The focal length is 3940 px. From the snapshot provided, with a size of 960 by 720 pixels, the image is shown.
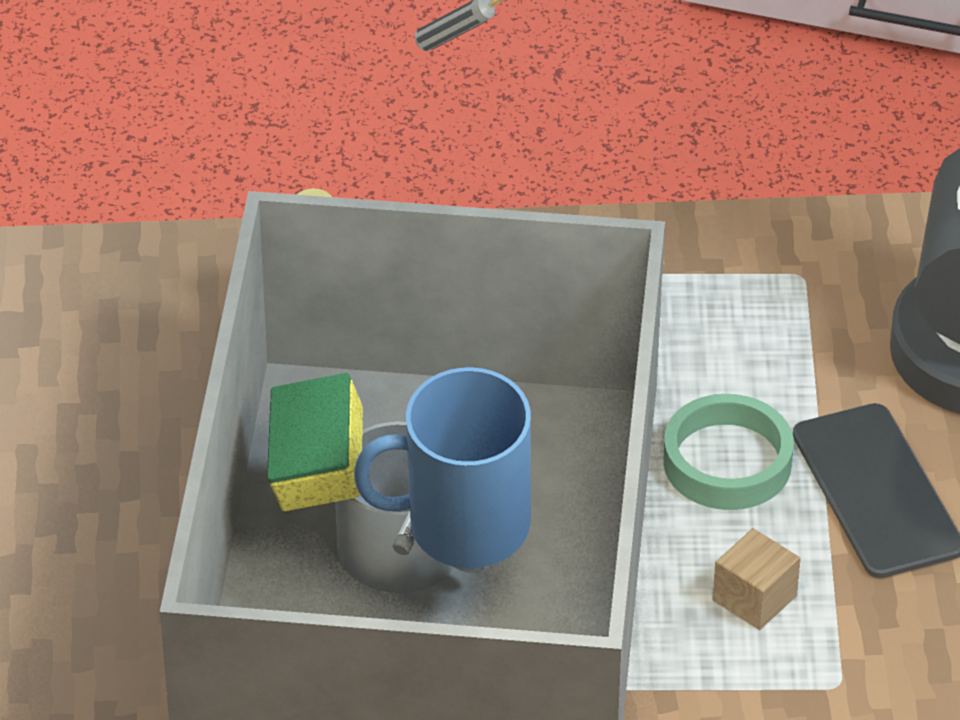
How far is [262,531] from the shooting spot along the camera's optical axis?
9.270 ft

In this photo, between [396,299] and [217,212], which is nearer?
[396,299]

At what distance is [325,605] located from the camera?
109.32 inches

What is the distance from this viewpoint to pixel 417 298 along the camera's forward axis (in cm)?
287.8

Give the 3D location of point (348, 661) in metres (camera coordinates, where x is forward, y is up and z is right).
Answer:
(2.569, -0.197, -0.086)

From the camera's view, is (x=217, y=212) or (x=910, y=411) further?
(x=217, y=212)

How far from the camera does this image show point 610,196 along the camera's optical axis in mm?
4152

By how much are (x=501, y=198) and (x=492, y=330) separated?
126.5 centimetres

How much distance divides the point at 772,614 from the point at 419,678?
314mm

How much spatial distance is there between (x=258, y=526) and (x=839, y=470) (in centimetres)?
42.3

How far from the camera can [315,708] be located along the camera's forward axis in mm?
2607

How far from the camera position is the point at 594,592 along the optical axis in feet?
9.139

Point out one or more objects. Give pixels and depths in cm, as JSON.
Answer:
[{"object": "cube", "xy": [756, 578], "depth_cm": 274.3}, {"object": "sponge", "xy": [314, 441], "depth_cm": 272.7}]

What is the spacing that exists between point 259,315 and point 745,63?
59.95 inches

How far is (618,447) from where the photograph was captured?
2.884 m

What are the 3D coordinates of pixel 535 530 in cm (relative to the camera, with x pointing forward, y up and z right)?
(282.7, -12.2, 4.0)

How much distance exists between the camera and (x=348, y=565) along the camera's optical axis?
279.1 cm

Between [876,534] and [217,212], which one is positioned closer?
[876,534]
